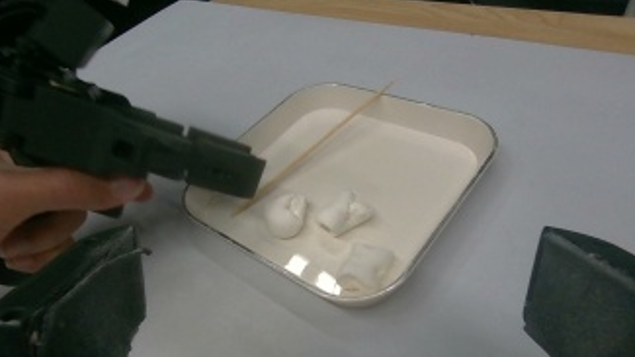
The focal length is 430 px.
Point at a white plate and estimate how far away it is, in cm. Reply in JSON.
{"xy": [407, 155], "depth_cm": 26.9}
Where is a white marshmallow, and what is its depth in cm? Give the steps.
Position in the image: (286, 207)
Endpoints: (285, 196), (285, 237)
Size in pixels = 237 - 196 = 41 px
True size ≈ 2.3 cm
Distance = focal length * true size / size in pixels = 430 * 2.3 / 41 = 24.1 cm
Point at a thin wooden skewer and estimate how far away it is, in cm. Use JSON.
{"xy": [297, 160], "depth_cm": 28.9}
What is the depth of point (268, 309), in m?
0.217
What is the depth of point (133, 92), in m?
0.415
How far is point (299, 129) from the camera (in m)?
0.312
